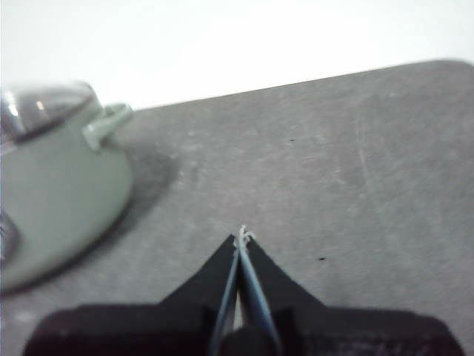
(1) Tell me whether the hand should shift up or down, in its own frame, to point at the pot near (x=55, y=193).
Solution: down
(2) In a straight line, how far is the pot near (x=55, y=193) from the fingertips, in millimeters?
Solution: 237 millimetres
